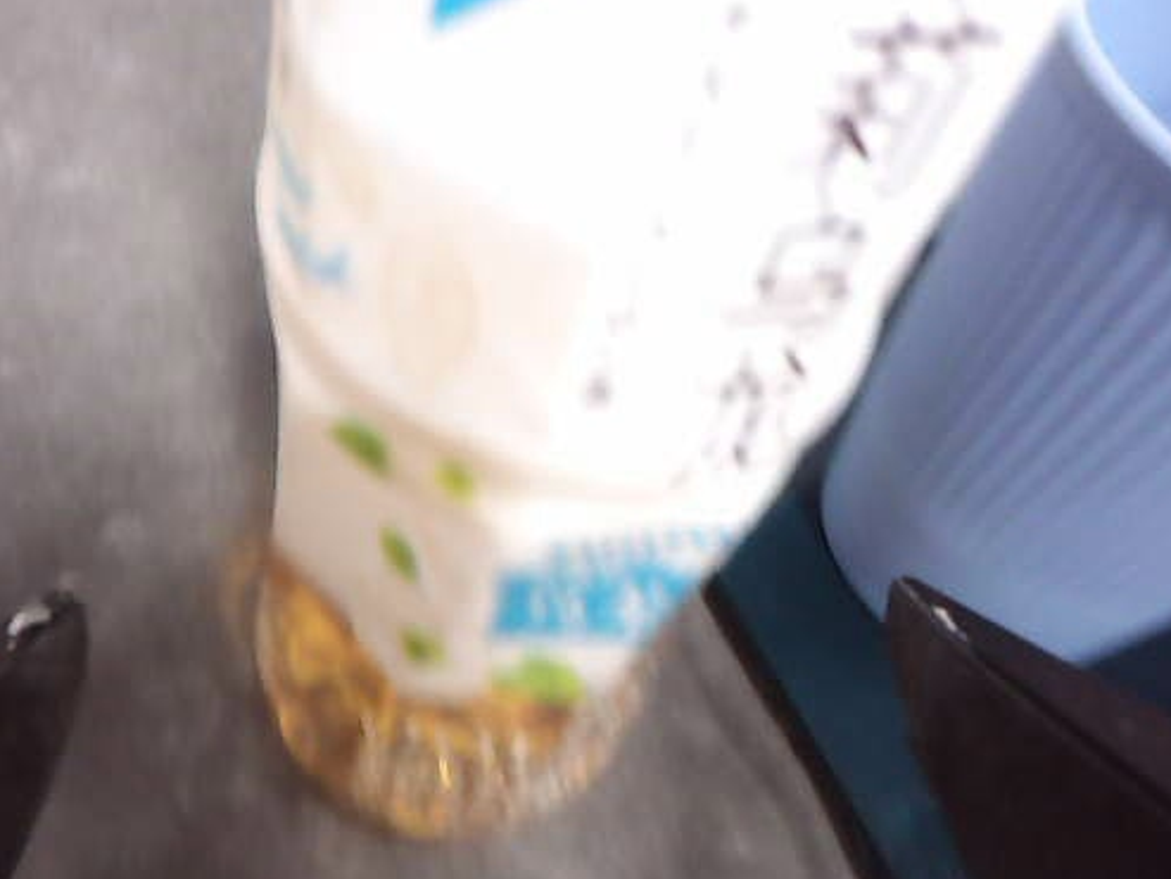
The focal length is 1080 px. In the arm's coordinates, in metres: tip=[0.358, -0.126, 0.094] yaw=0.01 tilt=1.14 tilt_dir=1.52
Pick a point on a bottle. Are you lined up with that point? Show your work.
Bottle: at (521, 286)
Where the gripper would land, going straight down: (492, 644)
Offset right in the image ≈ -0.005 m, after correcting for the viewing angle (in raw pixels, the point is right of the landing spot)
Offset up in the image ≈ -0.007 m, after correcting for the viewing angle (in raw pixels, the point is above the landing spot)
Image right, in the arm's axes = (cos(yaw), sin(yaw)) = (cos(0.01), sin(0.01)) = (1.000, 0.010)
Image up, in the arm's axes = (-sin(yaw), cos(yaw)) = (-0.010, 1.000)
Move = offset right · image right + offset up · image up = -0.005 · (1.000, 0.010) + (-0.007) · (-0.010, 1.000) = (-0.005, -0.007) m
New position = tip + move = (0.358, -0.126) + (-0.005, -0.007) = (0.353, -0.133) m
Distance to move = √((-0.005)² + (-0.007)²) = 0.009 m
Lined up (within 0.02 m)? 0.009 < 0.02, so yes
